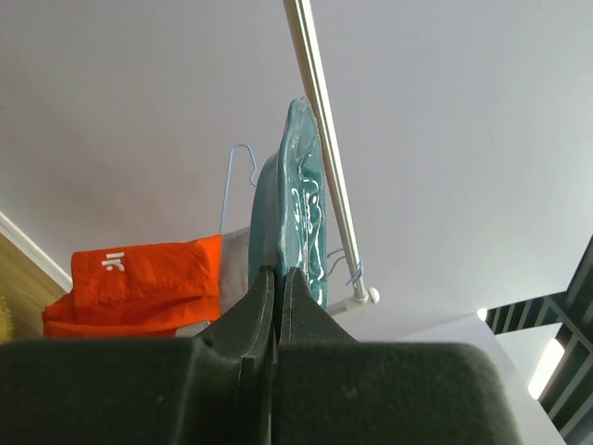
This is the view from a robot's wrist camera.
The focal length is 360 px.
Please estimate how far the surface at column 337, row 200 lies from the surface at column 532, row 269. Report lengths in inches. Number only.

34.5

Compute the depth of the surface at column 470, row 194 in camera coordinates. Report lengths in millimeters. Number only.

800

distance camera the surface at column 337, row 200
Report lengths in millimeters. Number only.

439

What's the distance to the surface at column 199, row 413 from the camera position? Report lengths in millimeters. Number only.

40

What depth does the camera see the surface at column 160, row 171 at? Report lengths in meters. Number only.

0.651

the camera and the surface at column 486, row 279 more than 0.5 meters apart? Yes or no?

yes

